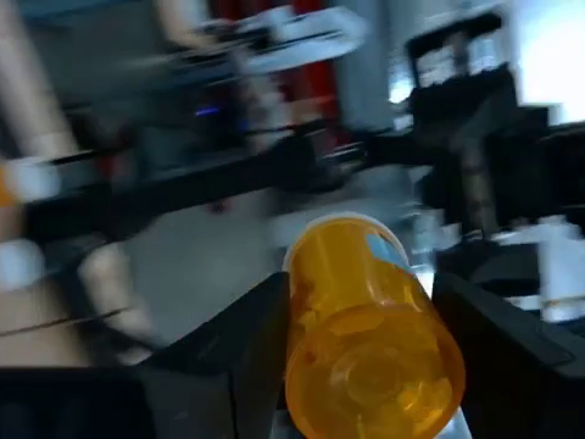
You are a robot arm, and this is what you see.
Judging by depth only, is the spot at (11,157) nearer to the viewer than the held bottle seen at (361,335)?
no

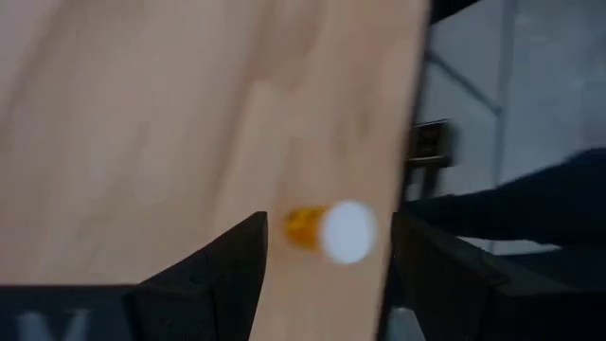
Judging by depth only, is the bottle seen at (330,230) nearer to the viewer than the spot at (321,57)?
yes

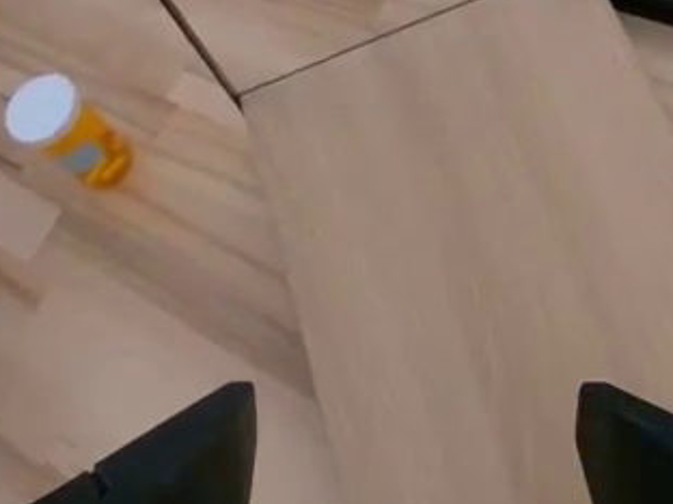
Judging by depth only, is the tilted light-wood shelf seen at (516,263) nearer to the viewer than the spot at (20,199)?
yes

